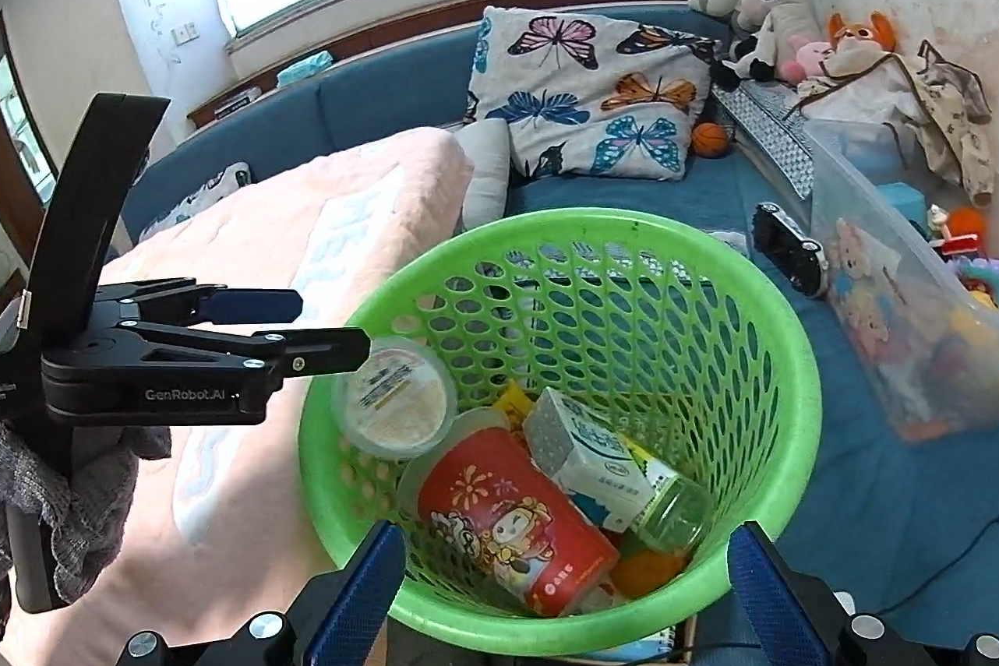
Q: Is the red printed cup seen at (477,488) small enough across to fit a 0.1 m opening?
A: yes
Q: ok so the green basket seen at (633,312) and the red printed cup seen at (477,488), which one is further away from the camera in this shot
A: the green basket
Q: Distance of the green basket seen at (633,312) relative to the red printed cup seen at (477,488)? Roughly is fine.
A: roughly 0.17 m
